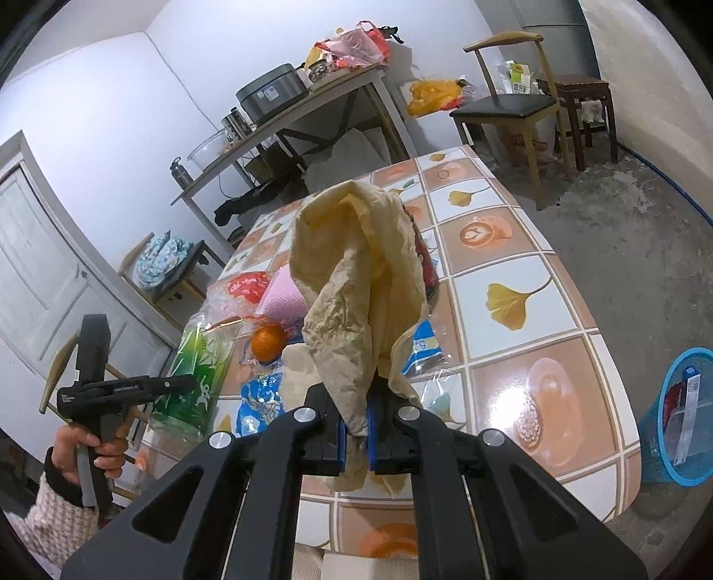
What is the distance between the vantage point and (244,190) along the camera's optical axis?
174.1 centimetres

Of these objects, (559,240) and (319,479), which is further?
(559,240)

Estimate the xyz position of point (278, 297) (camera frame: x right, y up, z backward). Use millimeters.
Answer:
(-77, -3, -276)

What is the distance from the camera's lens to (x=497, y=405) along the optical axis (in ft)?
0.505

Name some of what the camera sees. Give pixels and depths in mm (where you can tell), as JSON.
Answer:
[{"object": "crumpled beige paper bag", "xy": [356, 285], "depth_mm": 85}, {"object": "blue mesh waste basket", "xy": [677, 428]}]

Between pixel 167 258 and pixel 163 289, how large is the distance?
0.206 metres

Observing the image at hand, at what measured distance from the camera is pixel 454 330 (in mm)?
213

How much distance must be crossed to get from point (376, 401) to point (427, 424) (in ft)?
0.068

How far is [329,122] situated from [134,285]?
1.663 metres

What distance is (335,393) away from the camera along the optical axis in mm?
84

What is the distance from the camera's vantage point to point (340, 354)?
0.084 meters

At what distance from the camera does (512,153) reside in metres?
1.105

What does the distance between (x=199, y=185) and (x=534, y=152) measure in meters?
1.462

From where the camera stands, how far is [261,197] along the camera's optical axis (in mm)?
1302

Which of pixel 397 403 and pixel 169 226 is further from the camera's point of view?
pixel 169 226

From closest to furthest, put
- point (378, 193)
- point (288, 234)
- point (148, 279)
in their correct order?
point (378, 193) → point (288, 234) → point (148, 279)

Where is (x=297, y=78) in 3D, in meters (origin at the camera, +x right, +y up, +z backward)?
(-0.224, 0.864, -0.831)

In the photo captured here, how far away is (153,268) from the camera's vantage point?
1301 mm
